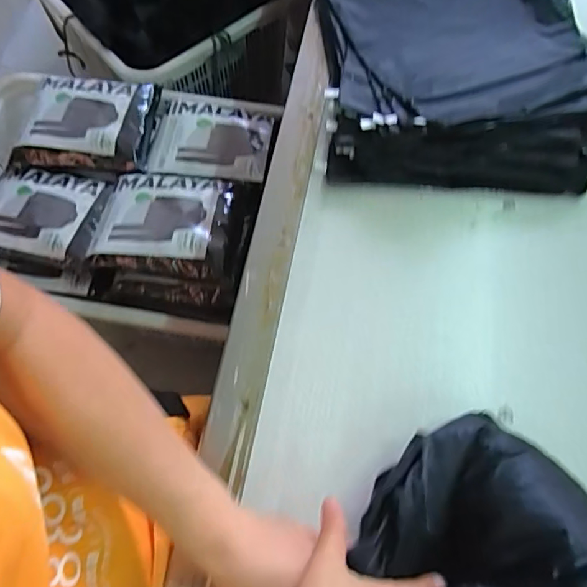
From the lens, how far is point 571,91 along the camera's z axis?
549mm

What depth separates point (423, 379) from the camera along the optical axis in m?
0.477

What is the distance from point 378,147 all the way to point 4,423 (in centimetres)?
44.6

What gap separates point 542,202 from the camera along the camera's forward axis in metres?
0.550

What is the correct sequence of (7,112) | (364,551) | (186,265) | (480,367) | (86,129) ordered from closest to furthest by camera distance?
1. (364,551)
2. (480,367)
3. (186,265)
4. (86,129)
5. (7,112)

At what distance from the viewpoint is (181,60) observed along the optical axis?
3.804 ft

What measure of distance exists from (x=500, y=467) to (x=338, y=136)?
0.383 m

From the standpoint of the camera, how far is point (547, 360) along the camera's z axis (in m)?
0.494

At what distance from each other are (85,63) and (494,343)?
1518 mm

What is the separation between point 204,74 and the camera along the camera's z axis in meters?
1.257

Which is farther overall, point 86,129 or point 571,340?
point 86,129

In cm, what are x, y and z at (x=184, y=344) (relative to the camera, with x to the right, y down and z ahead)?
(-25.4, 11.9, 110.0)

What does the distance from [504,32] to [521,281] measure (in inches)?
14.06

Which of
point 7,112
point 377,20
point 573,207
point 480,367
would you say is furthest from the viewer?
point 7,112

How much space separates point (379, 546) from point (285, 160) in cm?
42.1

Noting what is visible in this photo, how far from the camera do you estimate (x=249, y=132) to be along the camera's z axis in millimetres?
1059

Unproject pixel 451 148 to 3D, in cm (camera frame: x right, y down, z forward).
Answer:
(17.8, -16.4, 53.1)

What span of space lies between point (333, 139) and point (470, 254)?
20.6 centimetres

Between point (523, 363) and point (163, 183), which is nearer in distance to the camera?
point (523, 363)

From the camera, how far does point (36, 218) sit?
0.964 meters

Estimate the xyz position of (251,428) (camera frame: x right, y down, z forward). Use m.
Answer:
(-0.040, 0.128, 0.453)

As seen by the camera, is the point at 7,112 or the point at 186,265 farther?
the point at 7,112

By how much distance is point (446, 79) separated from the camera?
1.913 feet
